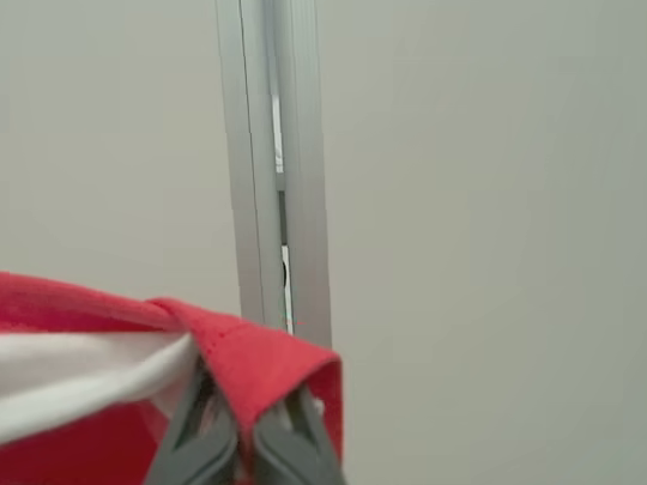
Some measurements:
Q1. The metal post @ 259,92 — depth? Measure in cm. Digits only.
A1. 46.3

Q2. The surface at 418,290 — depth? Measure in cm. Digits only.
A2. 46.9

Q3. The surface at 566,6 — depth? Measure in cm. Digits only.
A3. 43.3

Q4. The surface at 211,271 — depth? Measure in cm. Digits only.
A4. 48.2

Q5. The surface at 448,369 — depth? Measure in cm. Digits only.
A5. 46.7

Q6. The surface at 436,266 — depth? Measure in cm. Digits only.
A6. 46.5

